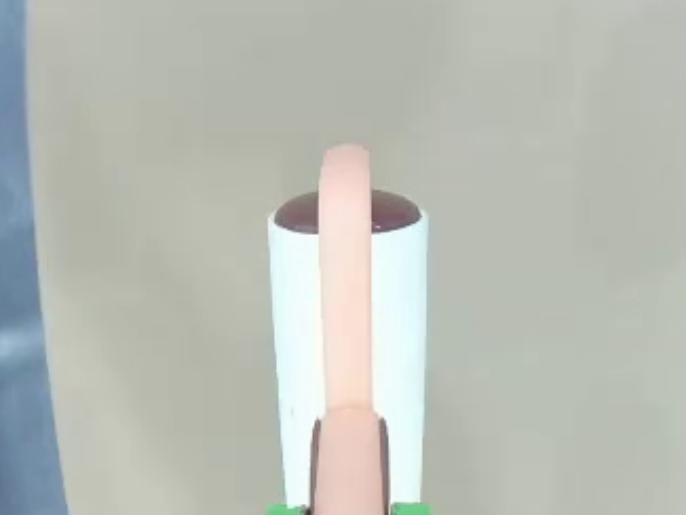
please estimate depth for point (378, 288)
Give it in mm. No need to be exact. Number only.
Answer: 187
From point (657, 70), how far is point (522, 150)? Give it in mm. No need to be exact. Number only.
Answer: 86
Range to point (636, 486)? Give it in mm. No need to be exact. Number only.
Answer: 410
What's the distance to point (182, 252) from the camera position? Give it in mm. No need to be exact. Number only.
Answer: 379
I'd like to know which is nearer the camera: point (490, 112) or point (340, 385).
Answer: point (340, 385)
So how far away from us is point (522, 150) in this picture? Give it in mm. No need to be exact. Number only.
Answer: 373
